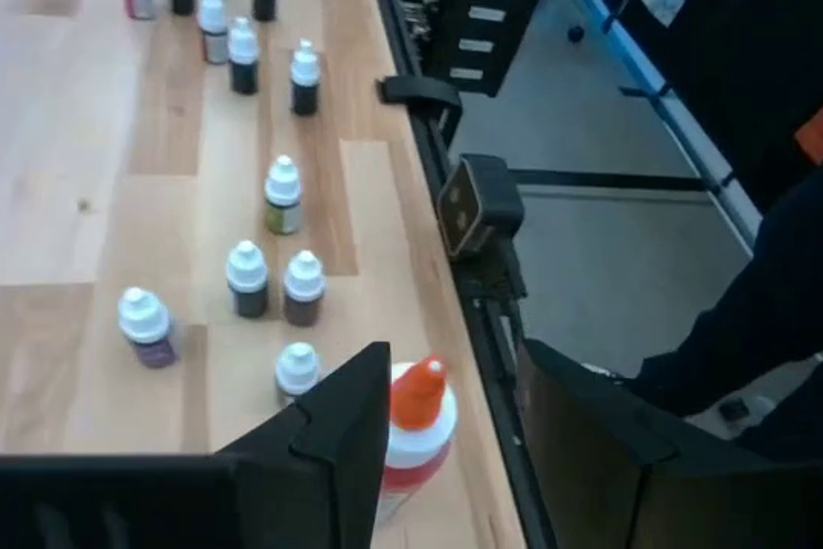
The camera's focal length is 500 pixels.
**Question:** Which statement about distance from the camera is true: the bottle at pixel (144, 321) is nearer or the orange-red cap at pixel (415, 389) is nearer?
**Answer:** The orange-red cap is nearer.

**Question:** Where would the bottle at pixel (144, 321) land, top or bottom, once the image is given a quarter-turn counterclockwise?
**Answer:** Bottom.

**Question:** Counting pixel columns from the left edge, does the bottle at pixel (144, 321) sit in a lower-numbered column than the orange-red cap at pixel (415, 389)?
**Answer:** Yes.

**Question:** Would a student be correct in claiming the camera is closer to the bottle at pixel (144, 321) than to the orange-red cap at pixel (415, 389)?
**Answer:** No.

